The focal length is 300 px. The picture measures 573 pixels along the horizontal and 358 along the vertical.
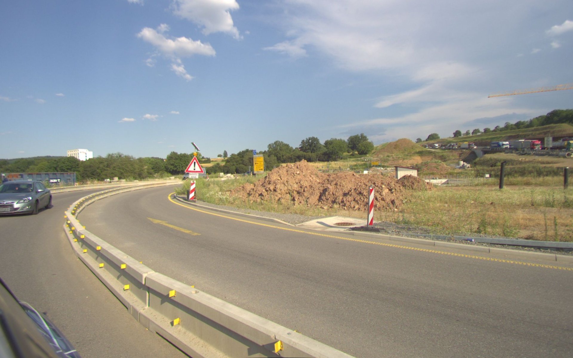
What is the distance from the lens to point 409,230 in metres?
7.98

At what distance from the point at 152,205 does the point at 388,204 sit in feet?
42.6

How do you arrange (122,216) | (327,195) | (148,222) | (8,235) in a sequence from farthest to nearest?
1. (327,195)
2. (122,216)
3. (148,222)
4. (8,235)

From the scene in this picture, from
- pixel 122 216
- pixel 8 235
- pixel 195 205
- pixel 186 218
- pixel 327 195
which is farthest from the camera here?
pixel 327 195

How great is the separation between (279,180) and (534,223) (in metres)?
14.3

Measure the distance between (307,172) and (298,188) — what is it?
30.9 ft

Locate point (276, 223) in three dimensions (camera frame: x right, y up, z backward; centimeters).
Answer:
(-20, -148, -1006)

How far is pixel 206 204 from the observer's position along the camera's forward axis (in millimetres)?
17611

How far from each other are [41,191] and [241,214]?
10.5m

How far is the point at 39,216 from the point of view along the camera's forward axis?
12.7 metres

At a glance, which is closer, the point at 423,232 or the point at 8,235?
the point at 423,232

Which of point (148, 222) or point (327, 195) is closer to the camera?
point (148, 222)

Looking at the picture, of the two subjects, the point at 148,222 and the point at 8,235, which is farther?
the point at 148,222

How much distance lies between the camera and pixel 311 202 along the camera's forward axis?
17845mm

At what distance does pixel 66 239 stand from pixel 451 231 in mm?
9924

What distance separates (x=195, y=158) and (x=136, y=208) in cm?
492

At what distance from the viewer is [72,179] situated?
3559cm

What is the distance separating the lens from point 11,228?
30.9 ft

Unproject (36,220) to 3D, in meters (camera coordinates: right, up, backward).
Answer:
(-9.34, -1.59, -11.34)

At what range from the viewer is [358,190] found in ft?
53.3

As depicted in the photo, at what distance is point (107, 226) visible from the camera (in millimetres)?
9755

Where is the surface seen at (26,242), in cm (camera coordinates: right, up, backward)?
(-636, -155, -740)

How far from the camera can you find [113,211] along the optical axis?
14049 millimetres
